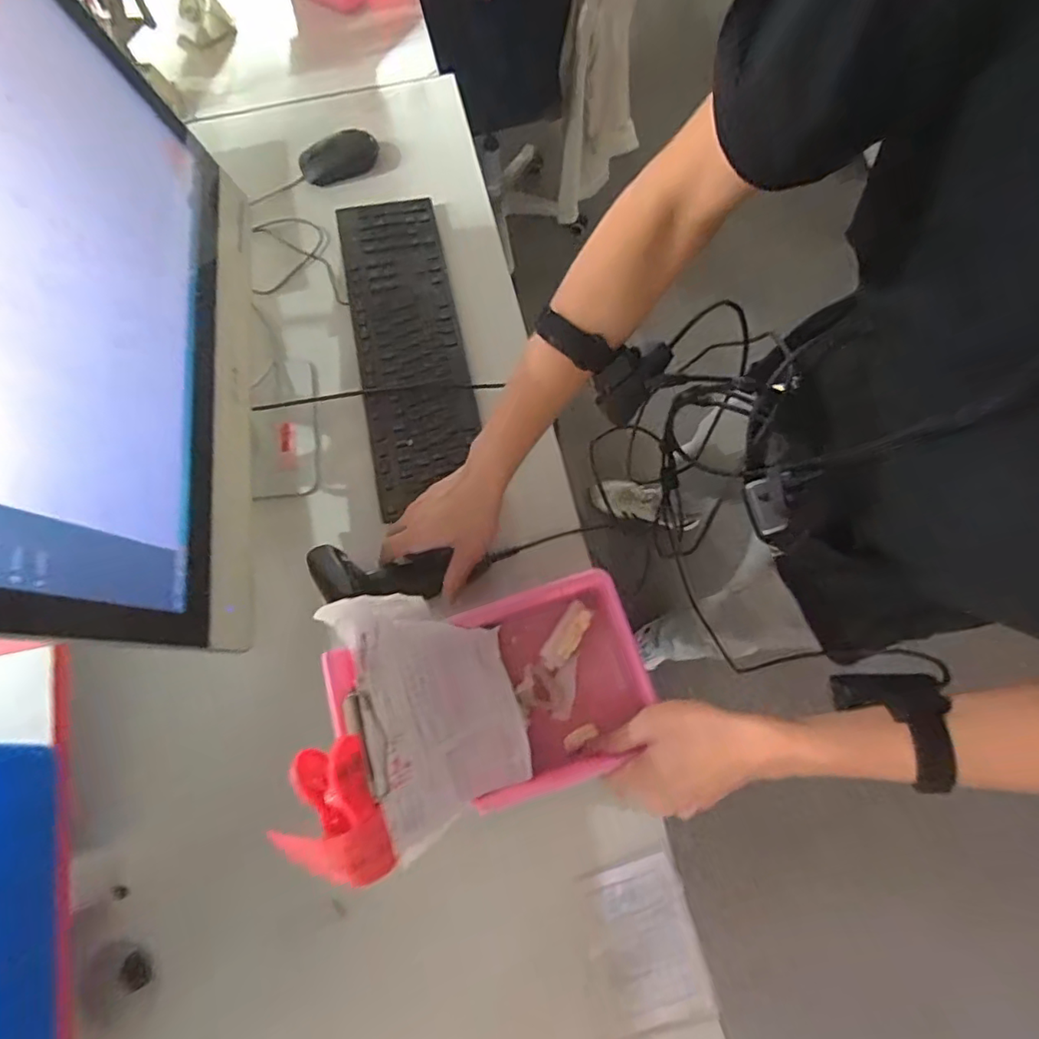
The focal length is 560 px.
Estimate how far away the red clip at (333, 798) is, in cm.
30.8
